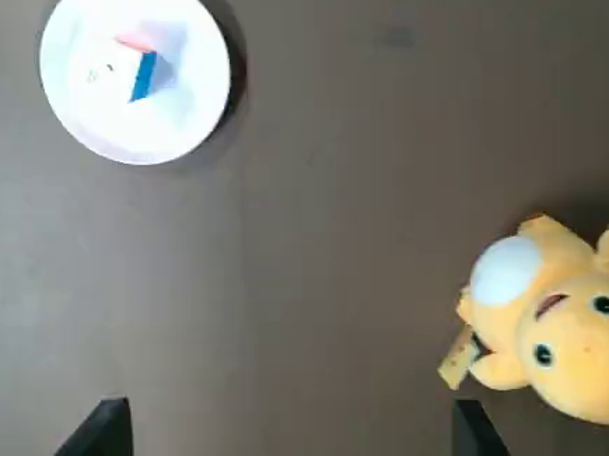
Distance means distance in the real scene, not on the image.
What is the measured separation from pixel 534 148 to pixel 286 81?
26.9cm

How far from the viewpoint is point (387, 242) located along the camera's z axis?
59.0 centimetres

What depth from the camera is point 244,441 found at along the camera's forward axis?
0.663m

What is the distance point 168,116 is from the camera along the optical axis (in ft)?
1.805

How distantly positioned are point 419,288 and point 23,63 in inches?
18.74

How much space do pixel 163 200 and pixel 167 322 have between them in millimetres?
141

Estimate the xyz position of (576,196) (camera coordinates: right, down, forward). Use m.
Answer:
(0.294, -0.034, 0.571)

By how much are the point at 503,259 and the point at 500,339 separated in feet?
0.242

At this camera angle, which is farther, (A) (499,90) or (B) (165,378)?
(B) (165,378)

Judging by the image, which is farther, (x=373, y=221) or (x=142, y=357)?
(x=142, y=357)

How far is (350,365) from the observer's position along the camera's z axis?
2.073 feet

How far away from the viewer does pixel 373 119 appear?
55.4 cm

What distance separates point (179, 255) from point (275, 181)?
134 mm

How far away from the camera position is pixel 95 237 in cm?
59.7

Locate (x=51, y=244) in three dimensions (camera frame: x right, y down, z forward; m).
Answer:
(-0.275, 0.017, 0.600)

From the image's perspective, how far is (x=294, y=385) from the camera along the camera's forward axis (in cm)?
64.0

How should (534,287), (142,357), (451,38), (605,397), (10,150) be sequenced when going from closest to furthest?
(605,397)
(534,287)
(451,38)
(10,150)
(142,357)

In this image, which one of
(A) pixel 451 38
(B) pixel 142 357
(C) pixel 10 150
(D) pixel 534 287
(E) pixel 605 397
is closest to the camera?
(E) pixel 605 397

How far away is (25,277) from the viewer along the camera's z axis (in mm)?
612

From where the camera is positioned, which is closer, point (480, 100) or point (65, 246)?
point (480, 100)

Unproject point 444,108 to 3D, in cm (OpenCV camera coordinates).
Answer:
(14.4, -12.4, 54.9)

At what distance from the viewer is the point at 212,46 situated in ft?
1.731

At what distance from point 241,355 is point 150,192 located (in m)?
0.213
